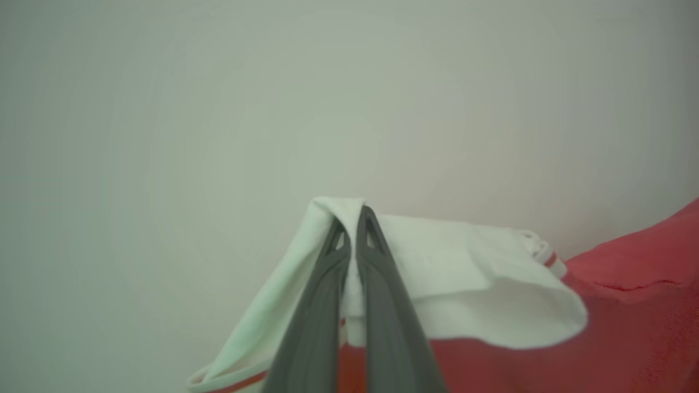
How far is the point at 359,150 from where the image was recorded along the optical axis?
280 mm

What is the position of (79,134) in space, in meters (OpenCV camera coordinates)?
(-0.246, -0.068, 0.225)

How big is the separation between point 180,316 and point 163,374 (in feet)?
0.167

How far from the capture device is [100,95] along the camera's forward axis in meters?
0.231

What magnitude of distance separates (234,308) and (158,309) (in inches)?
2.16

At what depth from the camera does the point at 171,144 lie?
0.244 meters

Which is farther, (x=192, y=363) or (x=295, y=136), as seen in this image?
(x=295, y=136)

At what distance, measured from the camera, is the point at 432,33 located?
0.894ft

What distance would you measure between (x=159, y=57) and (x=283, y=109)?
12.4cm

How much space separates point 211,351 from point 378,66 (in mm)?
305

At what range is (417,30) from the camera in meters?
0.270

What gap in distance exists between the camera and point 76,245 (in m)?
0.184

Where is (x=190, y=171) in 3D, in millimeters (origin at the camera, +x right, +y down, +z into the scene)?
(-150, -35, 243)

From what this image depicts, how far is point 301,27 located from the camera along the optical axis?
255 mm

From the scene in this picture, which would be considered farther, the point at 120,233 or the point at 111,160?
the point at 111,160

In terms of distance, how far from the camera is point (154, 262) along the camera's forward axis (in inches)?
7.63

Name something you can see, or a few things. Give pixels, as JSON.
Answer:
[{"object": "garment", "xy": [628, 305]}]
